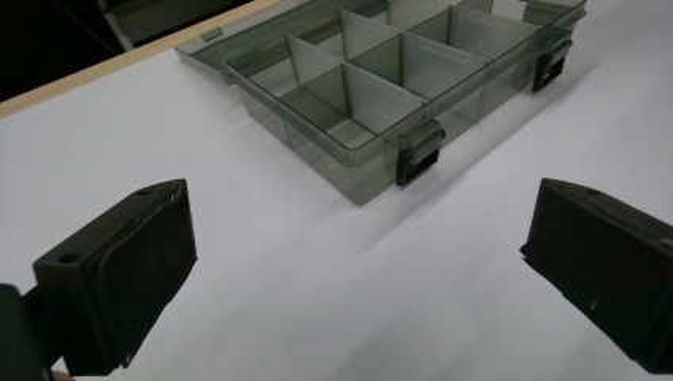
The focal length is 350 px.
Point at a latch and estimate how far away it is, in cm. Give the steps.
Pixel: (421, 142)
Edge pixels: (397, 166), (443, 132)
Span in the image = √((443 - 397)² + (166 - 132)²) = 57 px
Real span ≈ 2.8 cm
Distance from the camera = focal length · real span / span in the image = 350 · 2.8 / 57 = 17.2 cm
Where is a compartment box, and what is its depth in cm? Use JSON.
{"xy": [370, 76], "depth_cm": 19.0}
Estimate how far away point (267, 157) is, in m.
0.22
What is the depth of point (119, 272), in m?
0.06
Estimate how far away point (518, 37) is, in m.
0.21
